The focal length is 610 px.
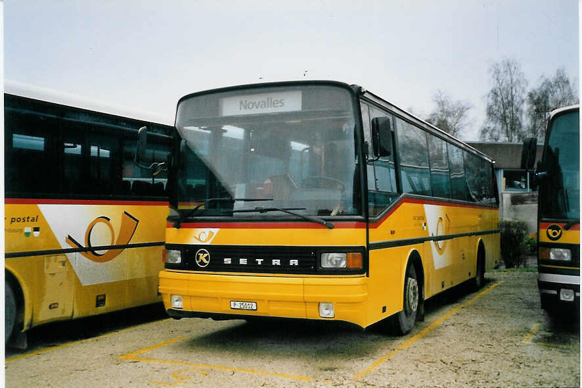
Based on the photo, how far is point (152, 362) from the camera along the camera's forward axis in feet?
21.7

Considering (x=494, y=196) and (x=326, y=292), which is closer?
(x=326, y=292)

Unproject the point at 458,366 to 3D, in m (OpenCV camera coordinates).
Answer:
(1.69, 1.74, 6.20)

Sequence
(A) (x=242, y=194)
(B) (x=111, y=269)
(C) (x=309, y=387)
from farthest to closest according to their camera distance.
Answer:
(B) (x=111, y=269)
(A) (x=242, y=194)
(C) (x=309, y=387)

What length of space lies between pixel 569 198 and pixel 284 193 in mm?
3416

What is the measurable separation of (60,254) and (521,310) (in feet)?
22.6

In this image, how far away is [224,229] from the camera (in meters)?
6.70

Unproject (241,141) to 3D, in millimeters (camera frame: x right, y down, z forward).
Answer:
(-552, -589, 6844)

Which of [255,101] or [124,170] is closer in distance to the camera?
[255,101]

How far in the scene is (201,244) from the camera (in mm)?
6848

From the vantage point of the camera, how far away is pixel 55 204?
24.6 ft

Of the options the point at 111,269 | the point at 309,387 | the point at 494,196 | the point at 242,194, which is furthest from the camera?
the point at 494,196

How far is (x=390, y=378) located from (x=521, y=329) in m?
2.99

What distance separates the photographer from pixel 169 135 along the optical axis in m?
9.70

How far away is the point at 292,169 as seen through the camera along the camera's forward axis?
21.4ft

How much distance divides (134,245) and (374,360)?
394 cm

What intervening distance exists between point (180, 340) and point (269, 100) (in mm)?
3226

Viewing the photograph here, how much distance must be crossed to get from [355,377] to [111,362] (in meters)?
2.70

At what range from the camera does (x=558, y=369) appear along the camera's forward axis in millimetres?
5992

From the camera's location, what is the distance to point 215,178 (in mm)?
6844

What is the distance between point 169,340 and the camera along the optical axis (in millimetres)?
7805

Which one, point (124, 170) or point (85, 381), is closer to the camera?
point (85, 381)

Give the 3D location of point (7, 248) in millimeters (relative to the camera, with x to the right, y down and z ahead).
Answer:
(-3196, 611, 6934)
